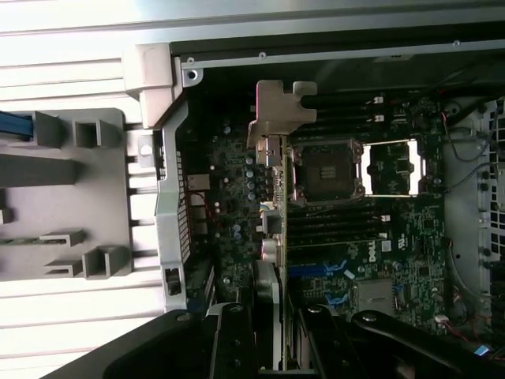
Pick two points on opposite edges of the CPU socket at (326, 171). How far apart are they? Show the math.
Actual size ~ 7.4 cm
Edge pixels: (325, 141), (328, 204)
Apparent size = sqrt((328 - 325)**2 + (204 - 141)**2) = 63 px
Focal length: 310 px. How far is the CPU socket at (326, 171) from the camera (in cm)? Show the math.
Depth = focal length * actual size / apparent size = 310 * 7.4 / 63 = 36.4 cm
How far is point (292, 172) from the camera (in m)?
0.366
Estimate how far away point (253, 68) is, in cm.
22.5
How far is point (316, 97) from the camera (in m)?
0.360
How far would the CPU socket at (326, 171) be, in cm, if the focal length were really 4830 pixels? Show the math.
Depth = focal length * actual size / apparent size = 4830 * 7.4 / 63 = 567.3 cm
